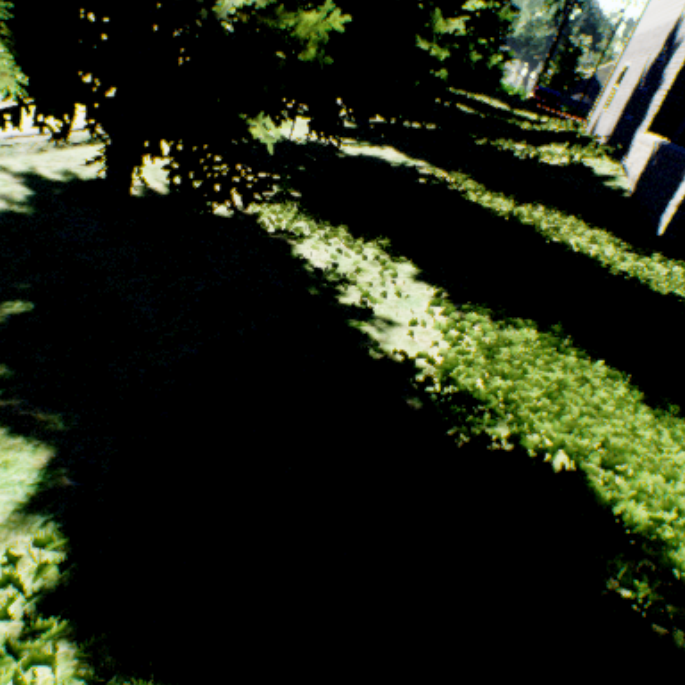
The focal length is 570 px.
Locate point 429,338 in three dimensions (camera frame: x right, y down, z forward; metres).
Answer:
(0.77, -0.08, 5.26)

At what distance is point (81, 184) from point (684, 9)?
14982 millimetres

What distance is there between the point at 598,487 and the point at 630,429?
0.85 meters

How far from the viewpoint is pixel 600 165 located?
42.4 ft

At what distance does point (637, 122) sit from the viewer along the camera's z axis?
1358cm

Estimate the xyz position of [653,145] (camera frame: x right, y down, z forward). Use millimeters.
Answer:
(6067, -3937, 11195)

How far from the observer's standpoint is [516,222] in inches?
357

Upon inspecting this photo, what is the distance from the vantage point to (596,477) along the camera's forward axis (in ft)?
12.2

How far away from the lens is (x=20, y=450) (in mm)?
3011

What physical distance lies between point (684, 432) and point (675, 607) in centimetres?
175

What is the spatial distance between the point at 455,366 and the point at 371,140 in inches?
445

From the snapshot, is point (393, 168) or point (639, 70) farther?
point (639, 70)

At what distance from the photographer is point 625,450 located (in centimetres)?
397

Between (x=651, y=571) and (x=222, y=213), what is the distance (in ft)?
18.5

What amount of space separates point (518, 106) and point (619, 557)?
26.5 metres

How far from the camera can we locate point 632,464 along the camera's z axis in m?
3.88

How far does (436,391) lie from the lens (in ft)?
13.7

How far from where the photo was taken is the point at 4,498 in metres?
2.74

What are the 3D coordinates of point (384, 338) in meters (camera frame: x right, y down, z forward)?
(0.36, -0.08, 5.13)
